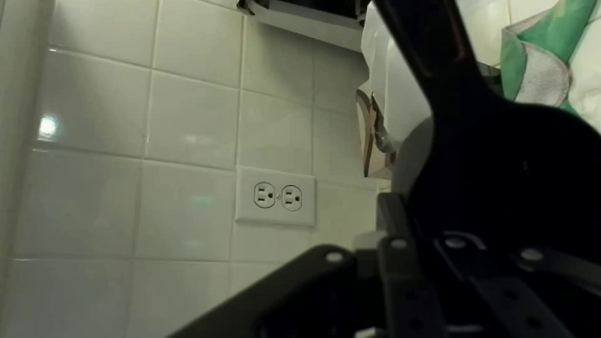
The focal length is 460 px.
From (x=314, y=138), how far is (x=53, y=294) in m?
0.374

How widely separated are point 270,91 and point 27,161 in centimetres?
30.8

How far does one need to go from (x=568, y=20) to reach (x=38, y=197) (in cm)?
57.7

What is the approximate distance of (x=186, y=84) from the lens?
1.998 ft

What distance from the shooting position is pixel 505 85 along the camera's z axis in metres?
0.485

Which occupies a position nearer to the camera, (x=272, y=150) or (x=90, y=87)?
(x=90, y=87)

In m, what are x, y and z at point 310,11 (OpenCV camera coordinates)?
(0.014, -0.208, 0.609)

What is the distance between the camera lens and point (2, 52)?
0.259 meters

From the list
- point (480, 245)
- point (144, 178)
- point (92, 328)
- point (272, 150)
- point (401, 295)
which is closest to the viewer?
point (401, 295)

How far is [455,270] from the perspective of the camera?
0.113 metres

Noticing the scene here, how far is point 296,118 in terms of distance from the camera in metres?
0.671

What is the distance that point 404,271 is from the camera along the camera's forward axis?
0.350ft

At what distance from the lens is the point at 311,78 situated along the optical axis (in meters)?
0.696

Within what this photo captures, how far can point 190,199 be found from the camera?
585 mm

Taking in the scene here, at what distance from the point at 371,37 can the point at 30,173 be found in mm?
386

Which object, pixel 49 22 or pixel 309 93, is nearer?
pixel 49 22

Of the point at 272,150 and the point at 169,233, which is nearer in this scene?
the point at 169,233

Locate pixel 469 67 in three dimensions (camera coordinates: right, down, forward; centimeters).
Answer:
(5.5, -3.3, 14.8)

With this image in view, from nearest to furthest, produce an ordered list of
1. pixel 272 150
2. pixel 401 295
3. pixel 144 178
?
pixel 401 295
pixel 144 178
pixel 272 150

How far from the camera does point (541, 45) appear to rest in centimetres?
46.7

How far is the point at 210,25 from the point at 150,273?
33.5 cm

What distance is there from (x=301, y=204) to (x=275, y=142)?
94 mm

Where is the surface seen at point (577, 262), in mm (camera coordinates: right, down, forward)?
(71, 24, 115)
